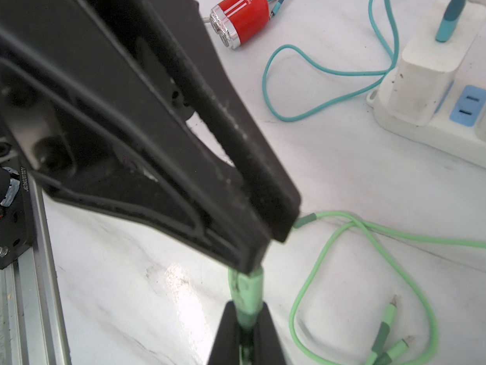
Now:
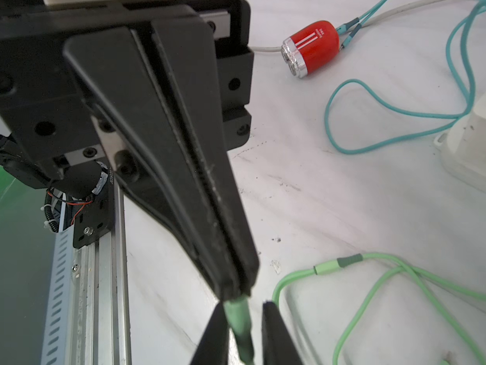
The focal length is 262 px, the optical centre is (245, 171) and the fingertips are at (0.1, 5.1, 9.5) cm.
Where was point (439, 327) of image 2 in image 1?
[386, 273]
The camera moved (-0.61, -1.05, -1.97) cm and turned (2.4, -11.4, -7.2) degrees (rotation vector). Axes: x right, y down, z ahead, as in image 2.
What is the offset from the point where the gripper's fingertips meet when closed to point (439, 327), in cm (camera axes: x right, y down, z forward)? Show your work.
In image 1: (386, 273)
Lens distortion: small
Corrected for the turn = (386, 273) rotated by (-2.4, 11.4, 7.2) degrees = (448, 325)
Shift in x = 448 - 439 = 9 px, too small to triangulate
Depth by eye ≈ 18.7 cm
Right of the camera ≈ 13.9 cm
Down from the camera ≈ 10.4 cm
Offset = (right, down, depth) - fingertips = (13.9, 10.4, 18.7) - (0.1, 5.1, 9.5) = (13.8, 5.3, 9.2) cm
Would closing now pinch that exact spot? no
